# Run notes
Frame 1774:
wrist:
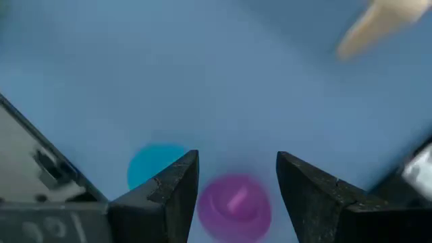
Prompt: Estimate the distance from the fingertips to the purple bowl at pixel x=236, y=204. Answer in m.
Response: About 0.289 metres

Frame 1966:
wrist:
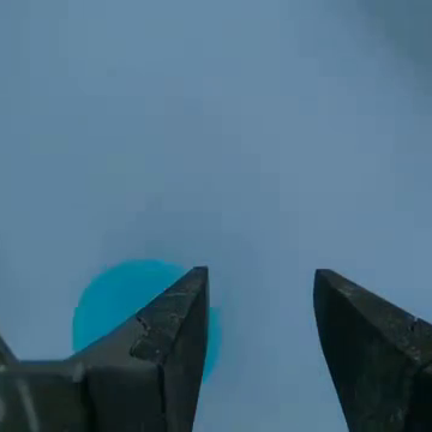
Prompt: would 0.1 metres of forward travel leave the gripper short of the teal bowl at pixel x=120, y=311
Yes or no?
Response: Yes

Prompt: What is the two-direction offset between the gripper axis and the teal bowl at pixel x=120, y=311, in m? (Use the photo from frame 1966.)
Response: Left by 0.102 metres, down by 0.137 metres

